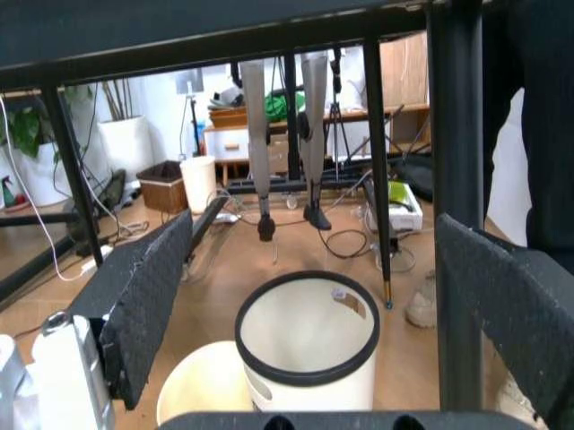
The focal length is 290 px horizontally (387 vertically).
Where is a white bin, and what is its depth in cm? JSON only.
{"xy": [308, 340], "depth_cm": 58.9}
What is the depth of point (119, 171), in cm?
249.8
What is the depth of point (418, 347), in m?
0.998
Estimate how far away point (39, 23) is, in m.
0.252
